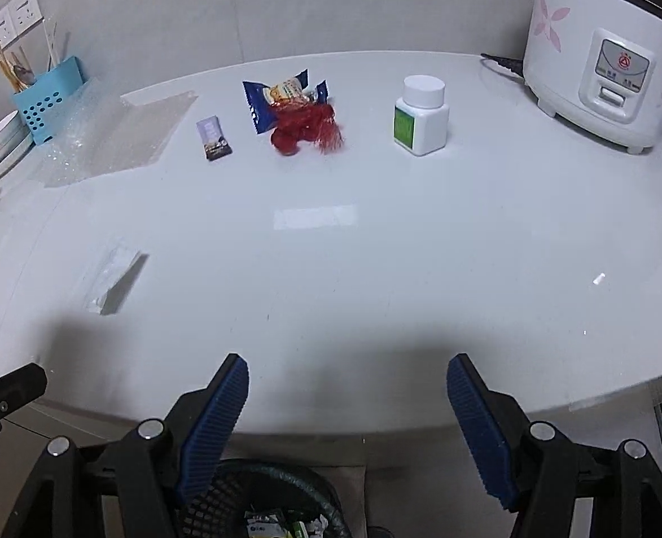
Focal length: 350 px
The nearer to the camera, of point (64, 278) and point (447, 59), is point (64, 278).
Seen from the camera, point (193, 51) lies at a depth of 482 millimeters.
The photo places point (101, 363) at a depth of 211 millimeters.
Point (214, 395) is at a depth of 90 millimeters.
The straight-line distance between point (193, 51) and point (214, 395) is 605 millimeters.
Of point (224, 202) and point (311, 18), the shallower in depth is point (224, 202).
